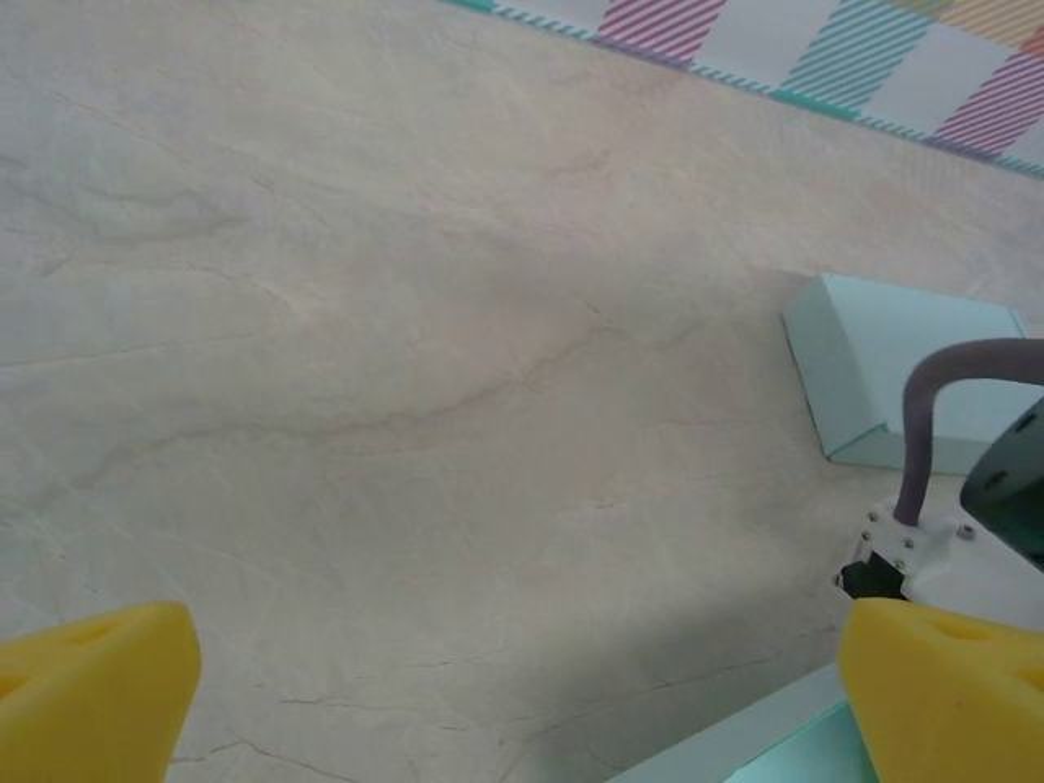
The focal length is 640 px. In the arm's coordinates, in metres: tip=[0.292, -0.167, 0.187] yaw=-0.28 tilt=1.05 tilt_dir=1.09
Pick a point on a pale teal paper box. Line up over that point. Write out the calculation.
Pale teal paper box: pixel (857, 333)
Going straight down, the gripper lands at: (362, 728)
Offset right in the image: about 0.240 m
Offset up in the image: about 0.195 m
Image right, in the arm's axes = (cos(yaw), sin(yaw)) = (cos(-0.28), sin(-0.28)) = (0.961, -0.276)
Image up, in the arm's axes = (-sin(yaw), cos(yaw)) = (0.276, 0.961)
Move = offset right * image right + offset up * image up = 0.240 * (0.961, -0.276) + 0.195 * (0.276, 0.961) = (0.284, 0.121) m
New position = tip + move = (0.292, -0.167) + (0.284, 0.121) = (0.576, -0.046) m
Distance to move = sqrt(0.284^2 + 0.121^2) = 0.309 m
Lined up already (within 0.02 m)? 0.309 >= 0.02, so no
